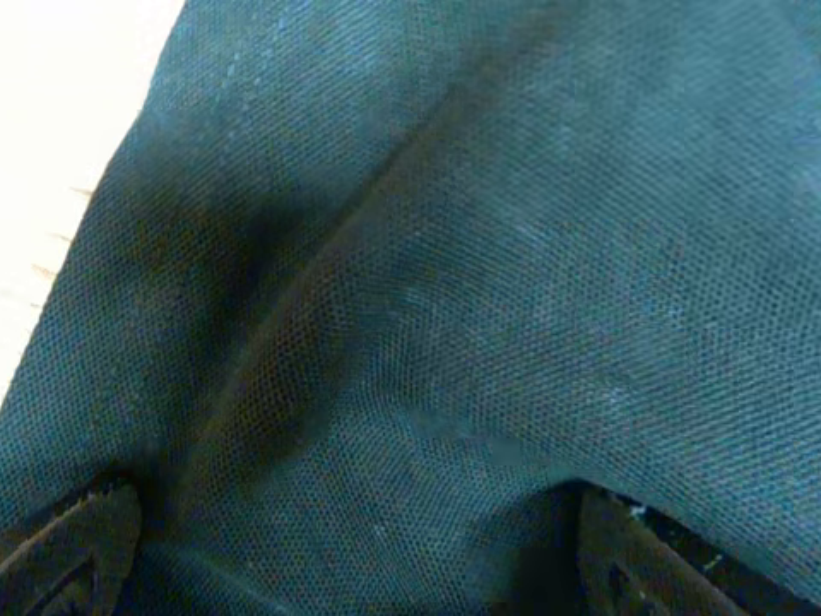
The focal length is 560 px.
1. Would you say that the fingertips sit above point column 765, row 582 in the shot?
yes
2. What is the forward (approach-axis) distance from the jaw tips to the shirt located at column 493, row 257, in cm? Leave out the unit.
1
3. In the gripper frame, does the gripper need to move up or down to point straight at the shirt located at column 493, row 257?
up
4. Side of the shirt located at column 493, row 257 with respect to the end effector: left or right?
right
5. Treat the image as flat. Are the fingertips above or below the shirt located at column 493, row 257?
below
